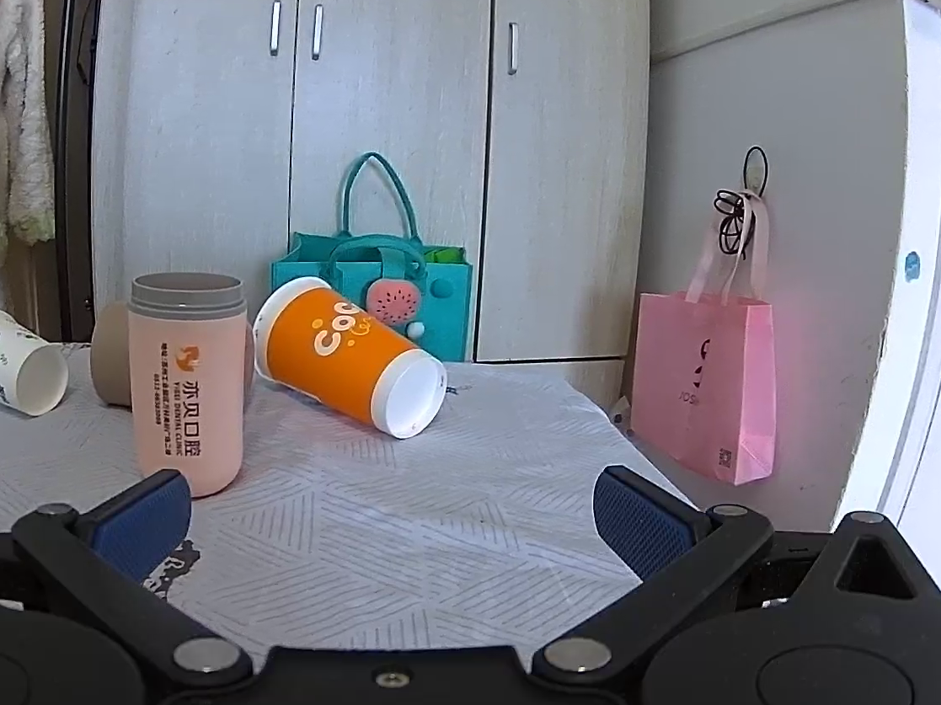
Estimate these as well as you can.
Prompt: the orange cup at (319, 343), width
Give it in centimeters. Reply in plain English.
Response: The orange cup at (319, 343) is approximately 6.8 centimeters in width.

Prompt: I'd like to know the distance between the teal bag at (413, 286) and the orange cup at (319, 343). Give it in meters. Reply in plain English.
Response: The orange cup at (319, 343) lies at a distance from the teal bag at (413, 286) of about 0.483 meters.

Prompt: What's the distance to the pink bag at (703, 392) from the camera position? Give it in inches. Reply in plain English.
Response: Seen from the camera, the pink bag at (703, 392) lies at a depth of 34.3 inches.

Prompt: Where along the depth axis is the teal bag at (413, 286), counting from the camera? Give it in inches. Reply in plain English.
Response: In camera coordinates, the teal bag at (413, 286) has a depth of 35.5 inches.

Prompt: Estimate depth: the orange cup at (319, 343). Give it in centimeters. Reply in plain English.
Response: The estimated depth of the orange cup at (319, 343) from the camera is 43.2 centimeters.

